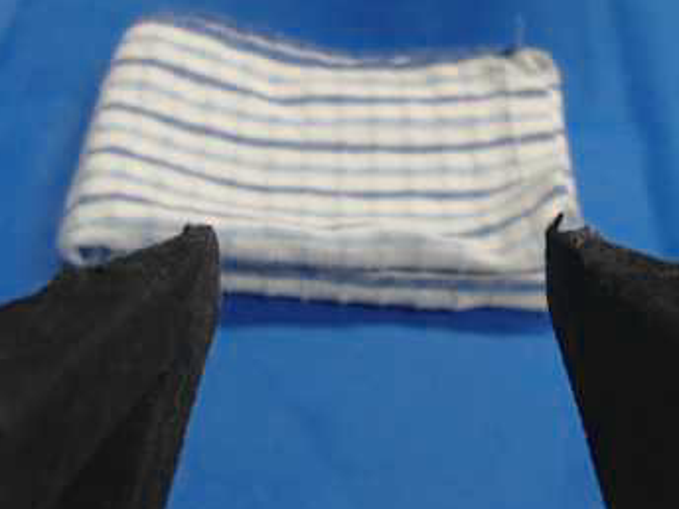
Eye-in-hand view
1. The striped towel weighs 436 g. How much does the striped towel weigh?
436 g
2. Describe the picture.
A folded white towel with blue stripes lies on a blue surface, with two dark gripper fingers in the foreground.
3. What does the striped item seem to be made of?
It seems to be made of woven fabric.
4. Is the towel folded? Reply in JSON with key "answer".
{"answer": "yes"}
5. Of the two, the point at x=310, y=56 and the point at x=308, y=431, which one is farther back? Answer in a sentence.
The more distant is the point at x=310, y=56.
